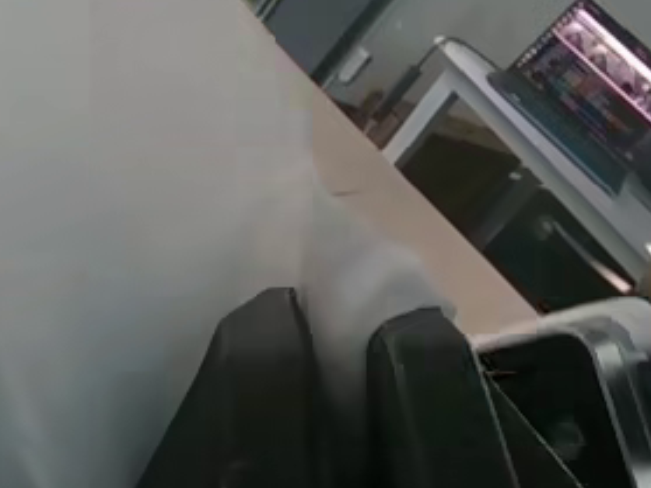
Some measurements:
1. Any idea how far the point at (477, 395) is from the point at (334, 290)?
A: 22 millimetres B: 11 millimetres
A
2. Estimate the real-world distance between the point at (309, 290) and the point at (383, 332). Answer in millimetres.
12 millimetres
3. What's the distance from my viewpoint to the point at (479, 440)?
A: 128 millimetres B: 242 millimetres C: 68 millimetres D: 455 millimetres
C
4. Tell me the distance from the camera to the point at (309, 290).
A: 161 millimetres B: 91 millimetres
B
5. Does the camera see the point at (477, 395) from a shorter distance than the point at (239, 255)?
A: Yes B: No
A
